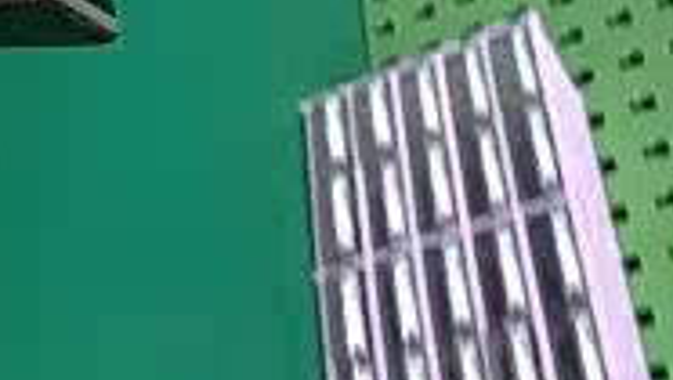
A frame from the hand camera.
[request] Say the depth of point (x=309, y=360).
A: 16.6 centimeters
B: 31.4 centimeters
C: 59.5 centimeters
[reply] C
[request] What's the range from the camera to point (x=649, y=342)?
A: 62.2 centimeters
B: 122.1 centimeters
C: 16.1 centimeters
D: 31.6 centimeters
[reply] A
[request] How far from the camera would you say point (x=66, y=309) is?
A: 67.4 centimeters
B: 42.2 centimeters
C: 26.4 centimeters
[reply] B
[request] In the actual world, point (x=309, y=360) is how far from point (x=103, y=150)?
A: 31.8 centimeters
B: 21.8 centimeters
[reply] B
[request] How far away from the viewer does point (x=103, y=150) sit?
A: 48.7 centimeters
B: 94.2 centimeters
[reply] A
[request] What's farther from the viewpoint: point (x=562, y=41) or point (x=562, y=175)?
A: point (x=562, y=41)
B: point (x=562, y=175)
[reply] A
[request] At what distance from the camera does point (x=204, y=34) appear?
A: 62.0 centimeters
B: 14.4 centimeters
C: 29.9 centimeters
D: 128.6 centimeters
[reply] A
[request] What's the distance between point (x=66, y=309) and point (x=562, y=41)?
A: 27.9 centimeters
B: 108.4 centimeters
C: 55.0 centimeters
D: 14.2 centimeters
[reply] C
